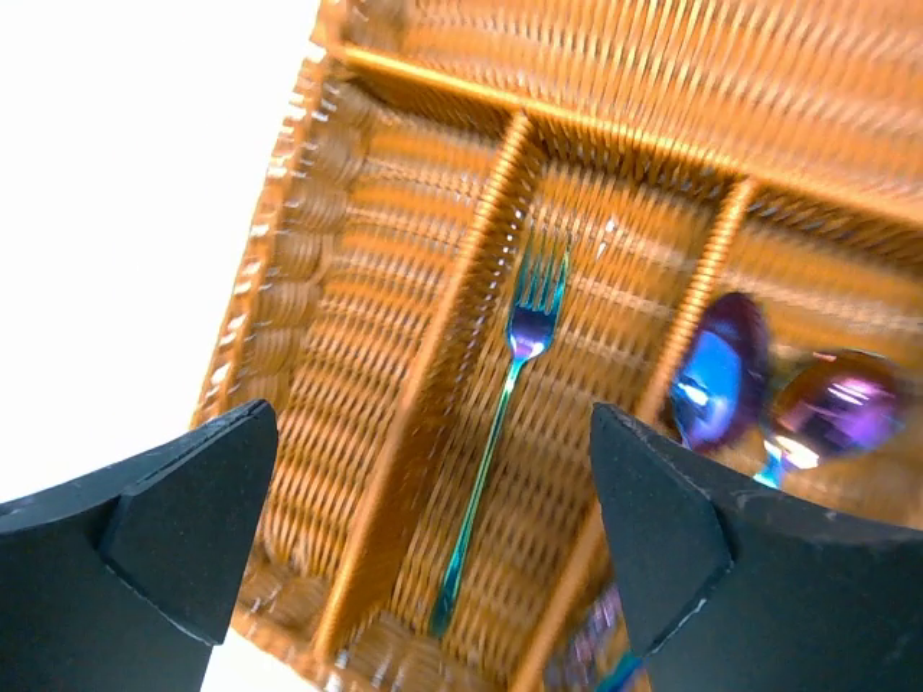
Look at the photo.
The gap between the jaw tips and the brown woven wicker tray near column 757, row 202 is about 0.155 m.
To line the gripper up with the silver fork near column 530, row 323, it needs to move 0.042 m to the right.
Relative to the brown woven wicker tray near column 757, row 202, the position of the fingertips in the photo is lower.
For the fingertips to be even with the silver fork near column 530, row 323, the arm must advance 0.096 m.
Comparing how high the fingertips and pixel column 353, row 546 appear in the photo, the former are higher.
